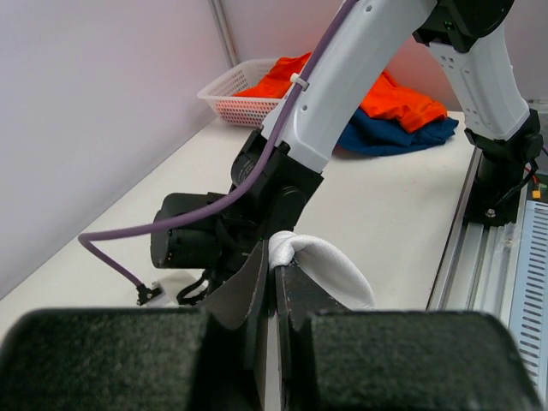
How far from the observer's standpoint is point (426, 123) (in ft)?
2.34

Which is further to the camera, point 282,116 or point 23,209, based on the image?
point 23,209

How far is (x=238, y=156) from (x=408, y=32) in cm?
18.8

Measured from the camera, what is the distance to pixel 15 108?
2.053 ft

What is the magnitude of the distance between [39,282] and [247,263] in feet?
2.38

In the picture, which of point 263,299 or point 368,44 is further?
point 368,44

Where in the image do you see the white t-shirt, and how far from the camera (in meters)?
(334, 263), 0.152 meters

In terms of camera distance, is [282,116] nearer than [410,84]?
Yes

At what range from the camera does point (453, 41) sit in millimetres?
336

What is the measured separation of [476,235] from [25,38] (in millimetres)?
857

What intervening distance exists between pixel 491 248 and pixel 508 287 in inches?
2.63

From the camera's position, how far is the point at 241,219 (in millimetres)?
311

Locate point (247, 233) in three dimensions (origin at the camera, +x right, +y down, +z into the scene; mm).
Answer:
(-27, 21, 321)

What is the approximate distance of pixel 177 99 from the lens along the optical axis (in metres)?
0.93

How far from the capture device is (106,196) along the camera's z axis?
2.674ft

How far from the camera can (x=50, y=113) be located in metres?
0.68

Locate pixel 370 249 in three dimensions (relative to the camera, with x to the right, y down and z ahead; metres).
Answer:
(0.149, 0.061, 0.532)

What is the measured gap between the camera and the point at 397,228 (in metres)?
0.55
